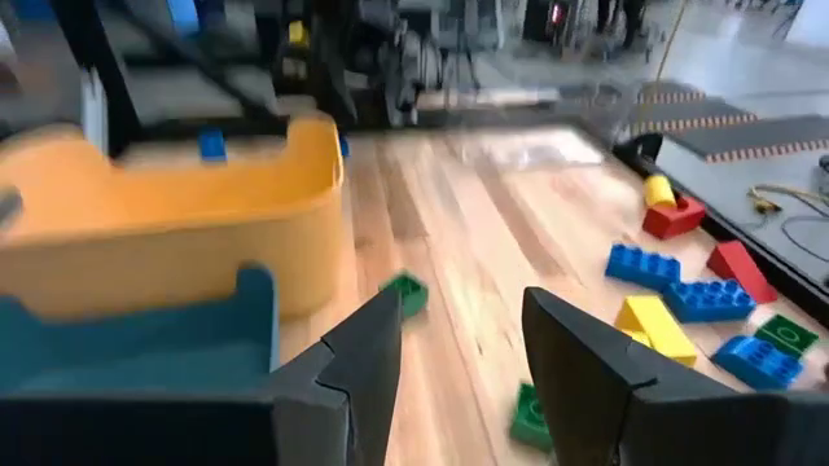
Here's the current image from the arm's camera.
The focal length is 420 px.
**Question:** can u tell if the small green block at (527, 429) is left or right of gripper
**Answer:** Right.

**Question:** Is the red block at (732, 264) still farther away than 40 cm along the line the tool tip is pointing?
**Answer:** nope

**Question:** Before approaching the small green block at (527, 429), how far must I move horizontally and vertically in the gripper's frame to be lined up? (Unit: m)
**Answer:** Shift 0.058 m right and 0.157 m down.

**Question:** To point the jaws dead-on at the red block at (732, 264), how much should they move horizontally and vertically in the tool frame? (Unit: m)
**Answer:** To center the red block at (732, 264) on the tool axis, the gripper moves 0.295 m right and 0.115 m down.

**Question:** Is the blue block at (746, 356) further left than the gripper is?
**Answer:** nope

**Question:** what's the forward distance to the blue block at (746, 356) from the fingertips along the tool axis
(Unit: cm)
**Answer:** About 16.8 cm along the axis.

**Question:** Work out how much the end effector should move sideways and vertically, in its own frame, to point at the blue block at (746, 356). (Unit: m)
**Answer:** The gripper should go 0.238 m right and 0.143 m down.

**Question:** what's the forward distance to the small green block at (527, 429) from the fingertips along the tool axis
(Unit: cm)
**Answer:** About 11.2 cm.

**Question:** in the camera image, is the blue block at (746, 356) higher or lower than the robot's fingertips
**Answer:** In the camera image, the blue block at (746, 356) appears lower than the robot's fingertips.

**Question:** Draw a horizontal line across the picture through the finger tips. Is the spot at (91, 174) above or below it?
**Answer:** The spot at (91, 174) appears above the finger tips in the picture.

